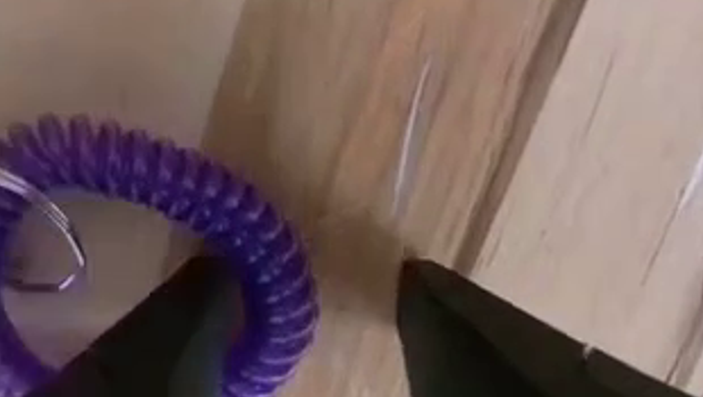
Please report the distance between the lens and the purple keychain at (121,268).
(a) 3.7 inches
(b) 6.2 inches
a
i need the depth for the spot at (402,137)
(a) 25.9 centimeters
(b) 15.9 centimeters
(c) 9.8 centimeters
c
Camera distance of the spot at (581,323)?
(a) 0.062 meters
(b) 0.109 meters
b
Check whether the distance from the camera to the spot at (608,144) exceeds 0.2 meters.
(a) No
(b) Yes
a
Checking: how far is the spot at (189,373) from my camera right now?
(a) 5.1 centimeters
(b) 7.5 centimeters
b
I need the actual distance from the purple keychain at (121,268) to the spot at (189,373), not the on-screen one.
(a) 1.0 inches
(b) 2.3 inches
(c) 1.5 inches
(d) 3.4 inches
a
